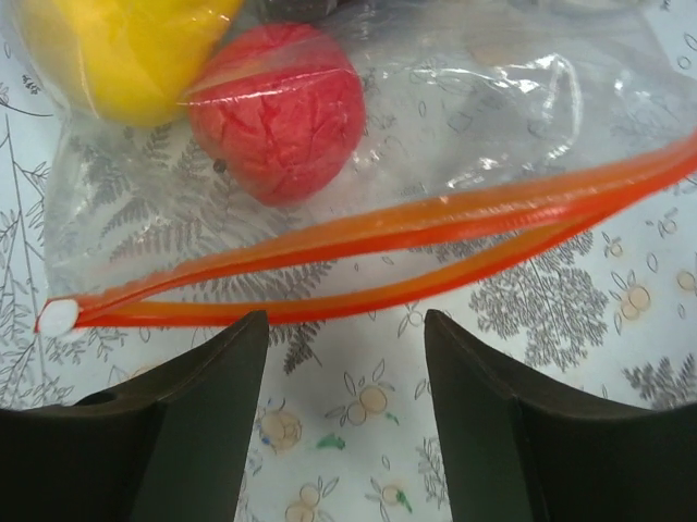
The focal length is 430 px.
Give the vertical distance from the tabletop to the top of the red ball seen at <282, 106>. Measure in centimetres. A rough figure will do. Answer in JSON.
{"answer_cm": 5}
